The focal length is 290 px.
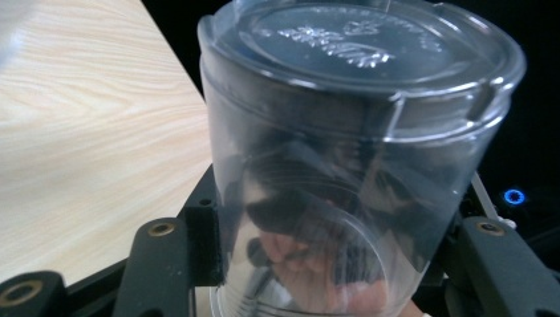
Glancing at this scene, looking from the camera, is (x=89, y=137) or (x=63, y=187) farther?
(x=89, y=137)

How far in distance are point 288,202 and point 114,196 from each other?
8.45 inches

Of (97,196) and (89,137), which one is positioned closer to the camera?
(97,196)

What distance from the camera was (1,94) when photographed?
0.193 m

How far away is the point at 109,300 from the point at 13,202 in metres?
0.157

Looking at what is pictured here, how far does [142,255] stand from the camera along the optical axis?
0.061m

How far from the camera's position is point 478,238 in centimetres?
6.7

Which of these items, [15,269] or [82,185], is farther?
[82,185]

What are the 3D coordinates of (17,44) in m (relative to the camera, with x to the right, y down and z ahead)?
(-0.204, -0.089, 0.224)

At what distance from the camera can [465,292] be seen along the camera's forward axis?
6.9 cm

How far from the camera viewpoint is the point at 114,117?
0.278m

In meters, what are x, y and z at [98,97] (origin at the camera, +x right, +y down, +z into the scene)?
(-0.172, -0.058, 0.273)

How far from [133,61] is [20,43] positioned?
5.37 inches

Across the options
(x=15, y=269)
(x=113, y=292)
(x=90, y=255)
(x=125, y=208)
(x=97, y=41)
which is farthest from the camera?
(x=97, y=41)

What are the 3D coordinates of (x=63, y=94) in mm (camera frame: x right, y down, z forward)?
(-179, -53, 236)

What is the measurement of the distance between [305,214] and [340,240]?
11 millimetres

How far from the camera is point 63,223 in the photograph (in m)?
0.184

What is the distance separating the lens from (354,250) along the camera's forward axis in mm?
69

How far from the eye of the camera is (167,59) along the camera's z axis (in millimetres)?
452

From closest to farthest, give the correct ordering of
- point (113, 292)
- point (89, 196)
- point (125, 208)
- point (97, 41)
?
point (113, 292) → point (89, 196) → point (125, 208) → point (97, 41)

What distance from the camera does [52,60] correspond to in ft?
0.806

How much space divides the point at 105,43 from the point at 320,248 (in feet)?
1.200

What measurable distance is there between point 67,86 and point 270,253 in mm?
263
